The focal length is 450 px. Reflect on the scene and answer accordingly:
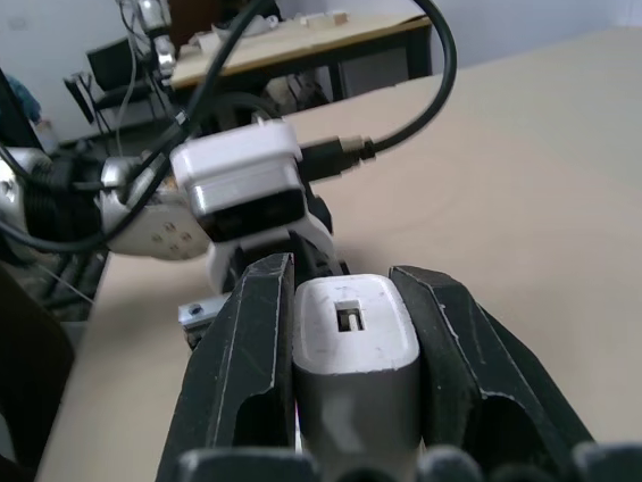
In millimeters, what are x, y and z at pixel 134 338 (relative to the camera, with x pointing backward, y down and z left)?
(-284, 62, 119)

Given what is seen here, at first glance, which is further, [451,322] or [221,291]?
[221,291]

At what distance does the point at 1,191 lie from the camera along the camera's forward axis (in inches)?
9.52

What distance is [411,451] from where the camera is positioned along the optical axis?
78mm

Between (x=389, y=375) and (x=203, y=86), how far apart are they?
0.462 ft

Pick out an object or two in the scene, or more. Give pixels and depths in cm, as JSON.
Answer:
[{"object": "small white boxy charger", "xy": [356, 332], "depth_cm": 8.0}]

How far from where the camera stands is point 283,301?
0.07m

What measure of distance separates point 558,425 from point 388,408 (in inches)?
0.99

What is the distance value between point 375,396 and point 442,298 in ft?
0.06

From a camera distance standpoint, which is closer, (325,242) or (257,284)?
(257,284)

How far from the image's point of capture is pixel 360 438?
0.248 ft

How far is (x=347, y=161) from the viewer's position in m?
0.18

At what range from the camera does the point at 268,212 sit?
174mm

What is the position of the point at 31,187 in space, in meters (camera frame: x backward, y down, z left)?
(-0.245, -0.030, 0.163)

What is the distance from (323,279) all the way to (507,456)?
47 mm

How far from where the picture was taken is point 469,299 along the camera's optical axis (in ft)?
0.25

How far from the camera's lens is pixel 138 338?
283mm

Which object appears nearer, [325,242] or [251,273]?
[251,273]
